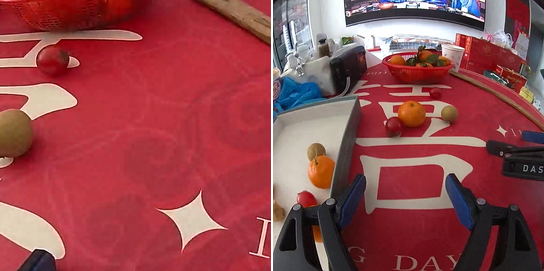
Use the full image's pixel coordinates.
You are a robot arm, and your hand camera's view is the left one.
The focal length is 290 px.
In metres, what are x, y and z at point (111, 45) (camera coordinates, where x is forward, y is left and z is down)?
(0.212, 0.019, -0.068)

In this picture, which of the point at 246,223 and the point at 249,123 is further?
the point at 249,123

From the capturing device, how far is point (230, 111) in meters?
0.16

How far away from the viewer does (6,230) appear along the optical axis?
0.12 m

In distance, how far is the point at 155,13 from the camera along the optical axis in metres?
0.24

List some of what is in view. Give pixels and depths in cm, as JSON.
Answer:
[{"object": "red tablecloth", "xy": [219, 140], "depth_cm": 14.5}]

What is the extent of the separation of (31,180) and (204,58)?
13.4 cm

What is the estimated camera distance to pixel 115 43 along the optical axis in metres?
0.21

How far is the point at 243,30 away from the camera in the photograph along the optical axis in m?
0.21

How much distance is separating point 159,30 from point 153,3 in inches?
2.15

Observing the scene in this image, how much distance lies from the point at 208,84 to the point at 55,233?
0.399 ft

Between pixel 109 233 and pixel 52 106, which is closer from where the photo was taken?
pixel 109 233

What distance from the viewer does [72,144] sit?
0.15 metres

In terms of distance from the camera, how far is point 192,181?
131 mm

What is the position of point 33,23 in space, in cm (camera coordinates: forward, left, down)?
(22.4, 8.9, -9.6)

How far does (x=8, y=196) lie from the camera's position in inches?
5.40

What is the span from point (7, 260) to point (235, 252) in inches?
4.01

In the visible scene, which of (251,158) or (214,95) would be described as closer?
(251,158)
